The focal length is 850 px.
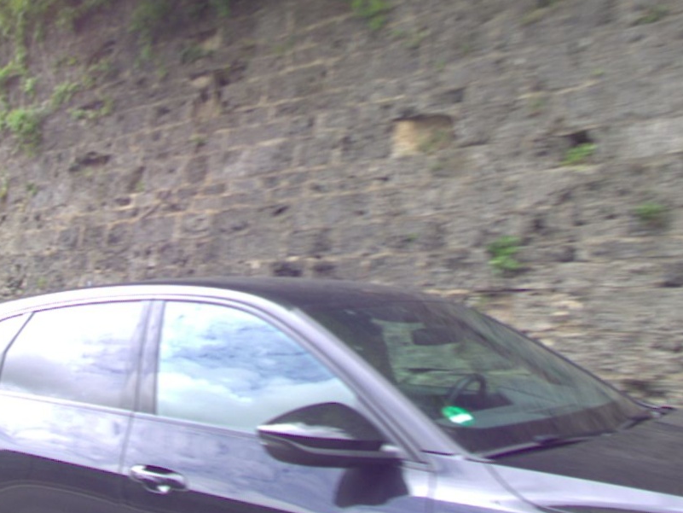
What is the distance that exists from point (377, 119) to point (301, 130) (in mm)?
751

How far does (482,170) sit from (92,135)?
4.73 meters

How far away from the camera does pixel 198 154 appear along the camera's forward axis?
8223 millimetres

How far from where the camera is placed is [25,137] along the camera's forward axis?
9.96 meters

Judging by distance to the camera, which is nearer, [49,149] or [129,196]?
[129,196]

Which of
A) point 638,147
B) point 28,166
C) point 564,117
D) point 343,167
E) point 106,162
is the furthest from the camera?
point 28,166

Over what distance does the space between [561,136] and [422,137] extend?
1.13 m

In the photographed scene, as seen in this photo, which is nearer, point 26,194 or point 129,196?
point 129,196

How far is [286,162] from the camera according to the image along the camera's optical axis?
24.7 feet

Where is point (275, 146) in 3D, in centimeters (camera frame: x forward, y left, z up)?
(769, 60, 95)

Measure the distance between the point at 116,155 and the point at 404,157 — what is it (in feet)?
11.7

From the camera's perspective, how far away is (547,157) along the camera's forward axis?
628 centimetres

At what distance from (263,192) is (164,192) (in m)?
1.30

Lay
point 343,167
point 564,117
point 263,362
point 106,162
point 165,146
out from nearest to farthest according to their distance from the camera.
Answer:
point 263,362
point 564,117
point 343,167
point 165,146
point 106,162

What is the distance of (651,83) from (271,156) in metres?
3.13

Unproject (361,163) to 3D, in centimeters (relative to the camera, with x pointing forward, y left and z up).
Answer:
(711, -15, 73)

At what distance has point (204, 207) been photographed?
8053 millimetres

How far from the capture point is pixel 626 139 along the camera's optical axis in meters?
5.99

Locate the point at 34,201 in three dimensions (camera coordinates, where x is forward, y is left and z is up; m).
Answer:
(9.59, 3.58, 0.64)

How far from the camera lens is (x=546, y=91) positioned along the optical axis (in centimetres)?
643

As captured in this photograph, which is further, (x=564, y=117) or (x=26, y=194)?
(x=26, y=194)

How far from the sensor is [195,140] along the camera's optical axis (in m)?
8.35

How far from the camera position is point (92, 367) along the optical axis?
4.30 m
